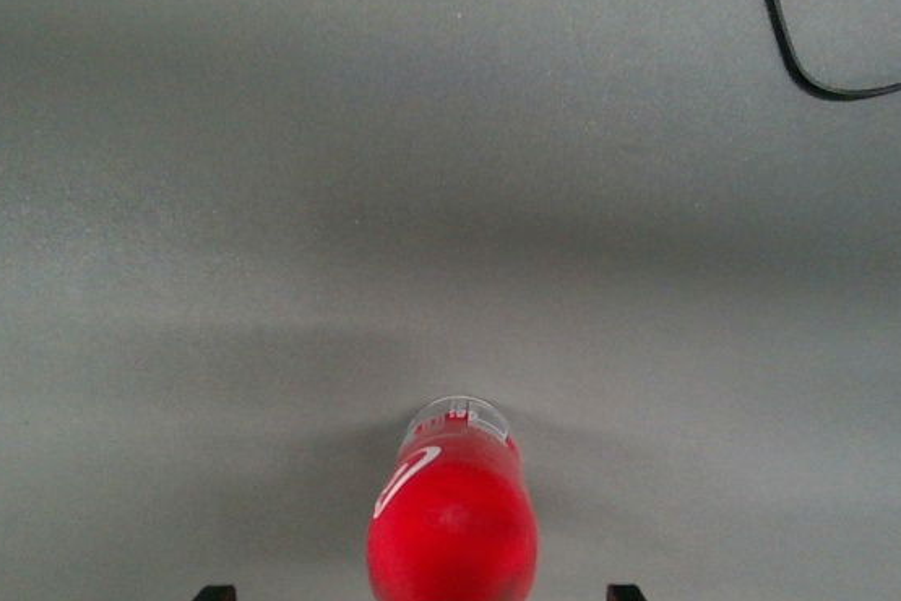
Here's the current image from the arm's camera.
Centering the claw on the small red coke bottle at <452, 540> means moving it 9mm right and 14mm up.
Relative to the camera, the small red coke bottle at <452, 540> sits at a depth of 155mm.
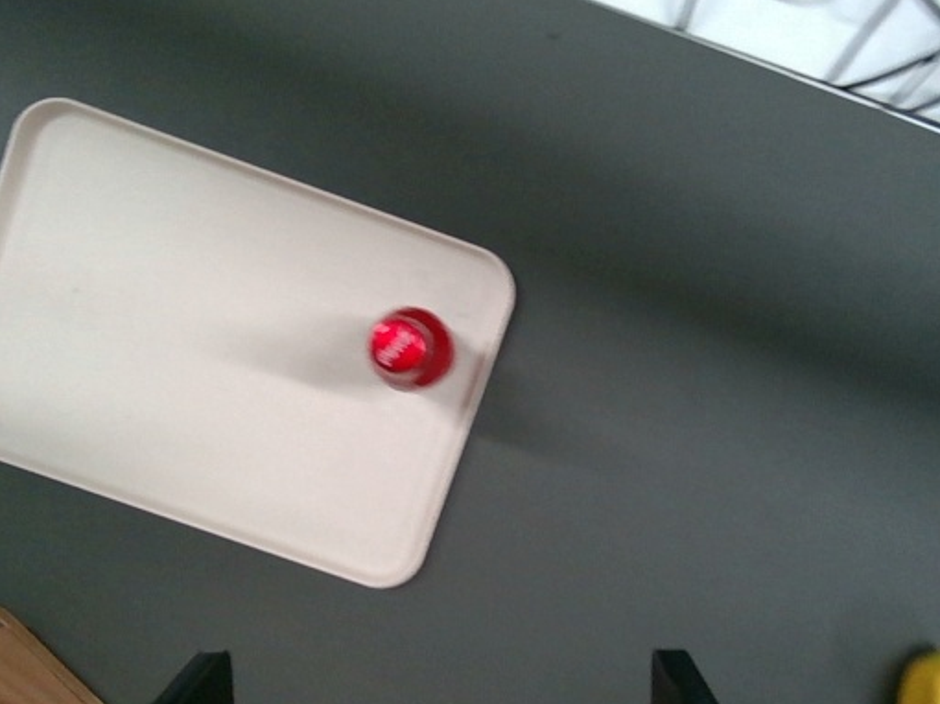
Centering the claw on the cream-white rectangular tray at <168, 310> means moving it 219mm left and 87mm up.
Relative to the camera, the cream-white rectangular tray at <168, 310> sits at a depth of 519mm.
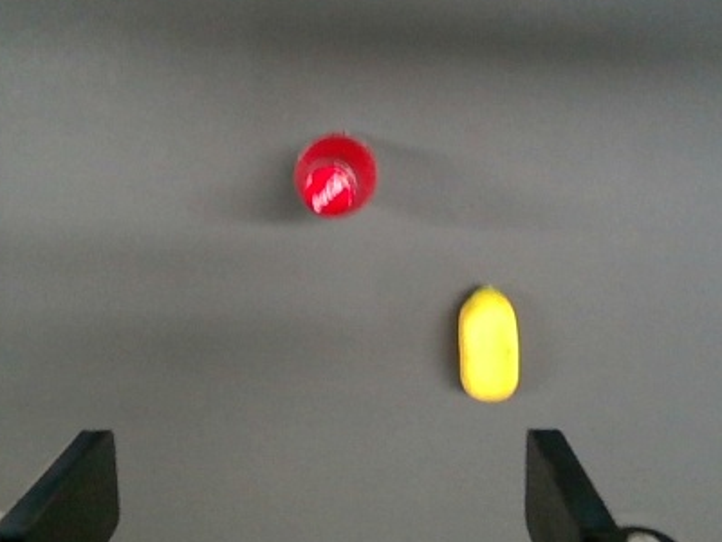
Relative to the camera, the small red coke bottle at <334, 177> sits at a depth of 360mm.
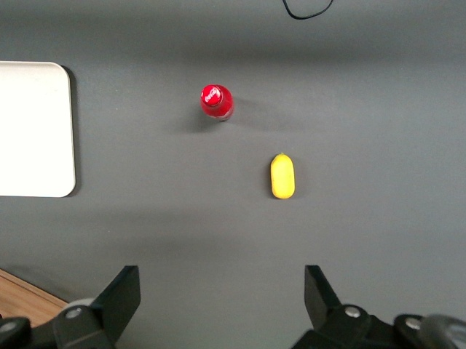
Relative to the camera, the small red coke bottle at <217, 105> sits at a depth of 378mm.
